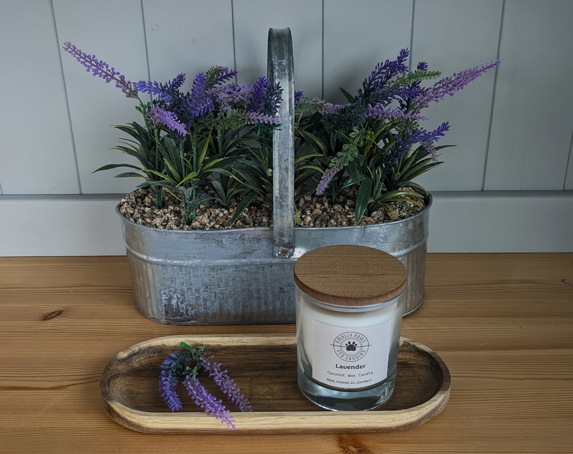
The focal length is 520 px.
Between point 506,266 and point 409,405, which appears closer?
point 409,405

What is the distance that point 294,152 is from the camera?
550 mm

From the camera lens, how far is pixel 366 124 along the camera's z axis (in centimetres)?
59

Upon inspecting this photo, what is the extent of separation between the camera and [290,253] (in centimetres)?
56

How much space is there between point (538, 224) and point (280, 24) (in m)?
0.46

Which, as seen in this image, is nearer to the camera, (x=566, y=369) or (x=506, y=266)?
(x=566, y=369)

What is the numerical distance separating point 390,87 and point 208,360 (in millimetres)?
346

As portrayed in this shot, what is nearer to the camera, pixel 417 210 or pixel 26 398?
pixel 26 398

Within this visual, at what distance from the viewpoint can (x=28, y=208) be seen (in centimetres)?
75

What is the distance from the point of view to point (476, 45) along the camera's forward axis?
684 mm

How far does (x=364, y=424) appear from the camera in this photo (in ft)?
1.44

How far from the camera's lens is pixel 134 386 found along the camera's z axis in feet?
1.63

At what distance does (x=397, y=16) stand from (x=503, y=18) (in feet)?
0.46

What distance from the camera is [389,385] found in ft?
1.54

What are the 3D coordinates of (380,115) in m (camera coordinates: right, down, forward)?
(0.10, -0.12, 0.54)

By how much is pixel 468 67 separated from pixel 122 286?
55 centimetres

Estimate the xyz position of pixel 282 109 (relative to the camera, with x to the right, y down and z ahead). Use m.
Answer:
(0.00, -0.11, 0.48)

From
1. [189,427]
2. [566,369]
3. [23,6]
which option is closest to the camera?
[189,427]

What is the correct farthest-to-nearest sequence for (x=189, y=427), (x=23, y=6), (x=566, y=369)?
(x=23, y=6), (x=566, y=369), (x=189, y=427)

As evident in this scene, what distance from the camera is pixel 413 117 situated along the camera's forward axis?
1.77 feet

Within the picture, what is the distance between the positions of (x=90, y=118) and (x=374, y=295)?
20.0 inches

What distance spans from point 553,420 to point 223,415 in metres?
0.29

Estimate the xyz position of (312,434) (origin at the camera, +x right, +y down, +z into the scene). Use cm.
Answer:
(2, 18, 45)
